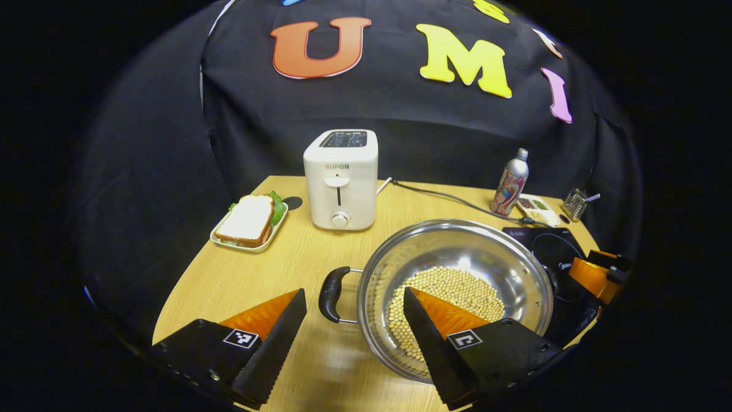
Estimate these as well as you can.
### What is the distance between the camera and the pot at pixel <456, 292>?
about 9.0 inches

### Along the viewing direction, how far away is the light wooden table at pixel <314, 262>?
about 10.9 inches

### Would you say the white toaster at pixel <341, 179> lies more than 4.7 inches from where the camera is?
yes

